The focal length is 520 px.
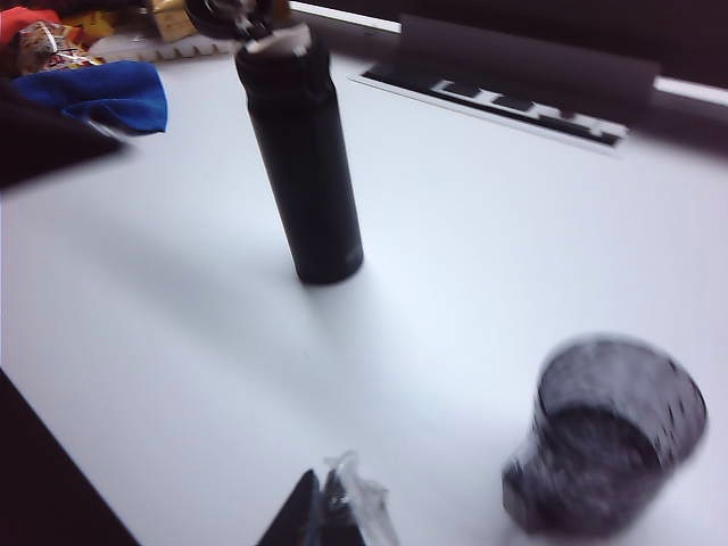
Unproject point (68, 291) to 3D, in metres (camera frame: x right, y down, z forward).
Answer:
(-0.285, 0.019, 0.491)

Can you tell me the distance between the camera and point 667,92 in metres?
0.613

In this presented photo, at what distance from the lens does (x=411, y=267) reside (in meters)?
0.463

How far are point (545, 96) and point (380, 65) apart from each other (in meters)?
0.242

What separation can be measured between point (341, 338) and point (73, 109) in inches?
21.54

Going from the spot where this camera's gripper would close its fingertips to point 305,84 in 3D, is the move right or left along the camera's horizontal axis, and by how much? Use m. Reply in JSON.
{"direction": "left", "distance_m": 0.033}

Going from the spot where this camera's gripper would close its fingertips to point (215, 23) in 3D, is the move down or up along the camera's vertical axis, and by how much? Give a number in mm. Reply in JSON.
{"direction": "up", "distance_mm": 204}

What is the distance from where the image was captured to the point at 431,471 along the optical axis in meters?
0.334

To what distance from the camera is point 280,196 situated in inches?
15.53

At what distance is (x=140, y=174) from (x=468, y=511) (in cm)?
52.3

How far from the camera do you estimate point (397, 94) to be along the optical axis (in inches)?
26.89

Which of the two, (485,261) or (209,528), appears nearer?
(209,528)

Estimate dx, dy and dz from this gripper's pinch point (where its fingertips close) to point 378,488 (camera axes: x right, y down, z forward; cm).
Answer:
(1.4, 10.1, 23.5)

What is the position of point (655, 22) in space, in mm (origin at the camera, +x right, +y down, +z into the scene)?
(312, -273, 567)

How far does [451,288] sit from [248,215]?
233 mm

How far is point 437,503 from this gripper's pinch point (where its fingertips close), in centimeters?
25.2

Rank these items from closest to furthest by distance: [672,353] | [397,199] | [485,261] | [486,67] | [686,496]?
[686,496] < [672,353] < [485,261] < [397,199] < [486,67]

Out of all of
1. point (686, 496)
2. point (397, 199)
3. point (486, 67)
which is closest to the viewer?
point (686, 496)

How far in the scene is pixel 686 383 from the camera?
0.259 meters

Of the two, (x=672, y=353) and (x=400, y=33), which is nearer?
(x=672, y=353)

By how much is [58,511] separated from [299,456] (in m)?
0.162

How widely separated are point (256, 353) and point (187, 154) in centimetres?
33.6

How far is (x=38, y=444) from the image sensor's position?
0.379 m

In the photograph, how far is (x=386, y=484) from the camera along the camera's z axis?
1.087 ft

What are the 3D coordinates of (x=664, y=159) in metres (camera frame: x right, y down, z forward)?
(0.299, -0.113, 0.528)

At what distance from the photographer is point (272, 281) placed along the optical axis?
0.471 meters
